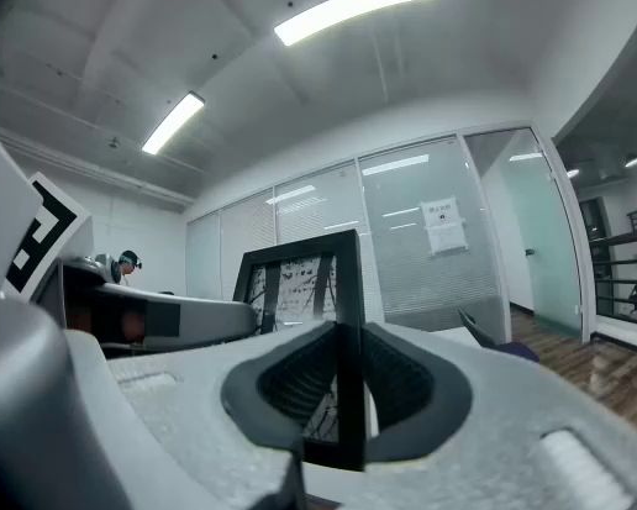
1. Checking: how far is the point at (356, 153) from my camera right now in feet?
approx. 6.2 feet
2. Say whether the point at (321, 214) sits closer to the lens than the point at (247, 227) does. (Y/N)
Y
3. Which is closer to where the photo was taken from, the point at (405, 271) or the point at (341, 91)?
the point at (405, 271)
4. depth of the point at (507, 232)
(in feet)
approx. 4.4 feet
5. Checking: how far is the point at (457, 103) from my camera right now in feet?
approx. 4.4 feet
